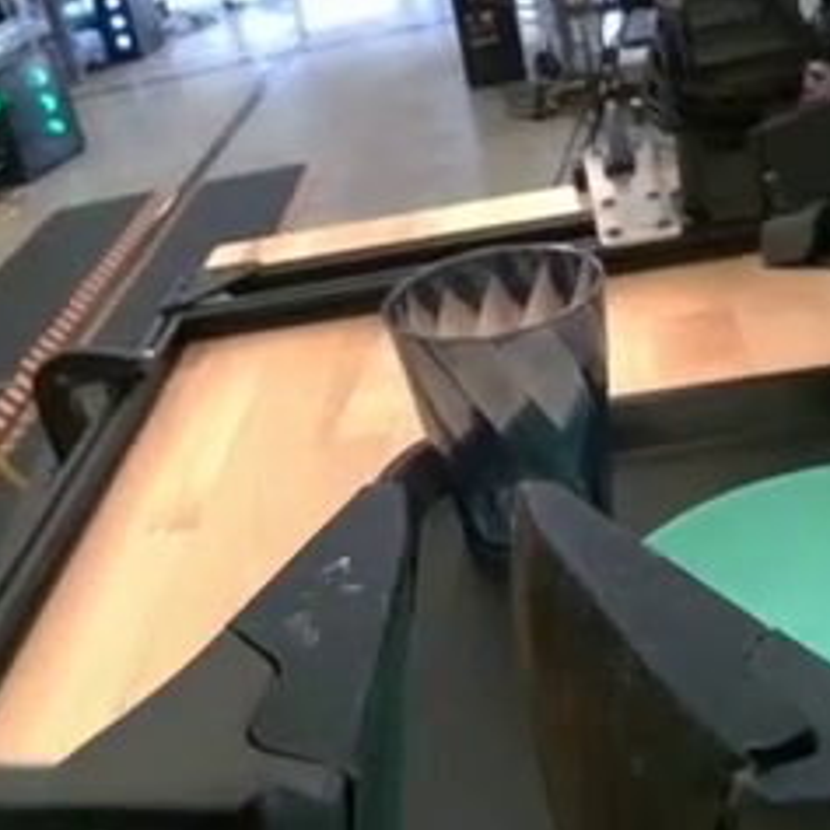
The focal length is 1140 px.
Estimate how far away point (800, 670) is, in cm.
6.8
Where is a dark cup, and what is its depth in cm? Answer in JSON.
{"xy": [495, 295], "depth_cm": 49.9}
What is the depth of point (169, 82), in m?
5.76
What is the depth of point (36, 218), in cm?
438.3
